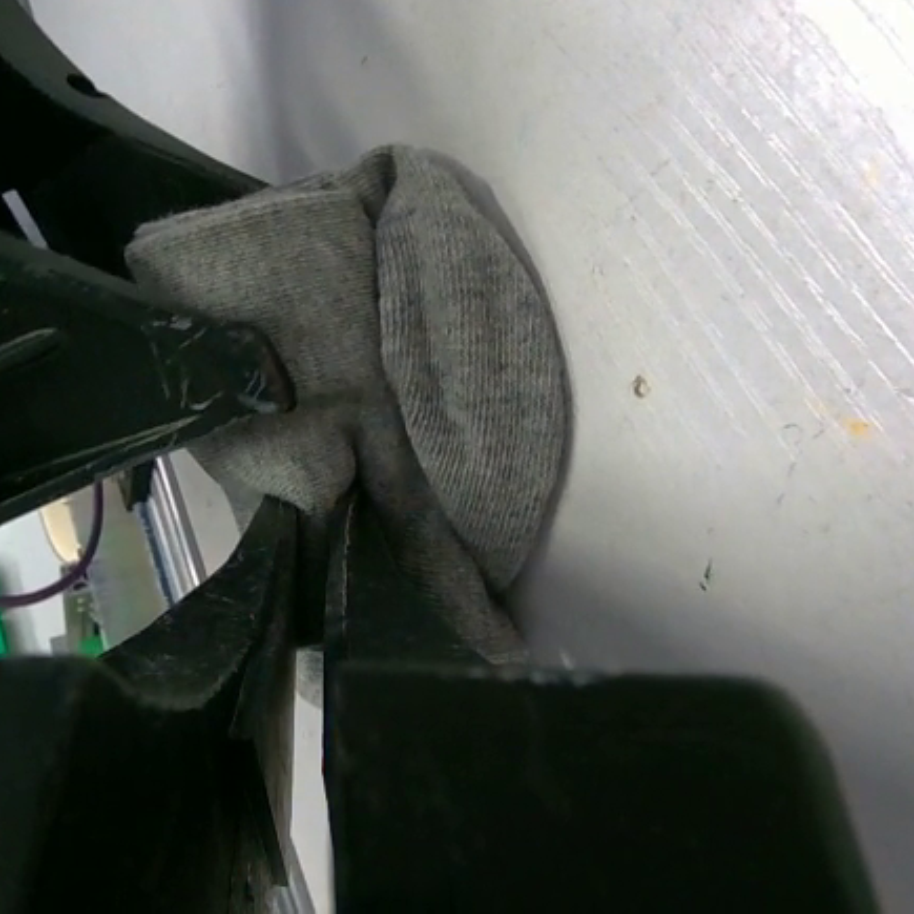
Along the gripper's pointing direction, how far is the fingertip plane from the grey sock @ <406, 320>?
1.0 cm
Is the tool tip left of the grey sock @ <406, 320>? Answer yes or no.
yes
